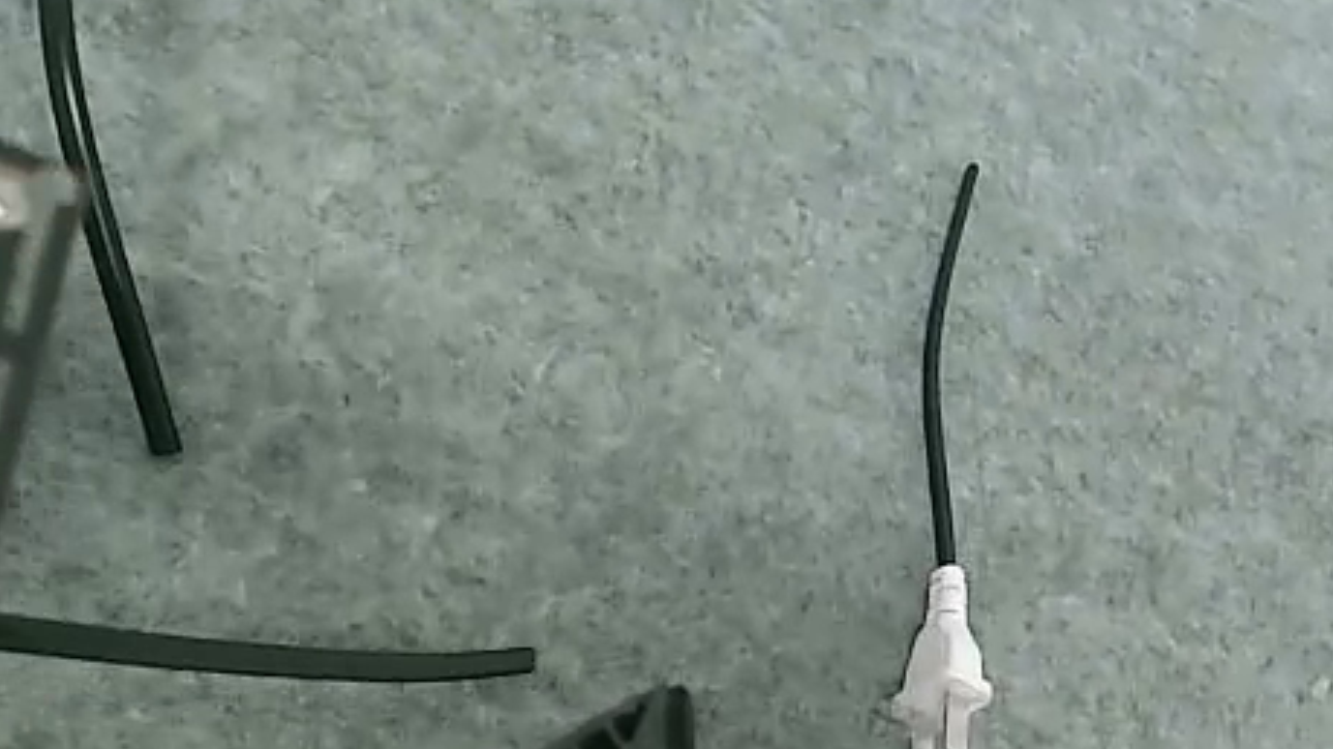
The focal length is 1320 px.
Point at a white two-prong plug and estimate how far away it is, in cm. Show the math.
Position in the image: (945, 689)
Edges: (910, 662), (988, 685)
Span in pixels = √((988 - 910)² + (685 - 662)²) = 81 px
Actual span ≈ 1.9 cm
Distance from the camera = focal length · actual span / span in pixels = 1320 · 1.9 / 81 = 31.0 cm
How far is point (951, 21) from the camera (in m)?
0.394
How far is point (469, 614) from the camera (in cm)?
26.5
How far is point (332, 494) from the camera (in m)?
0.258
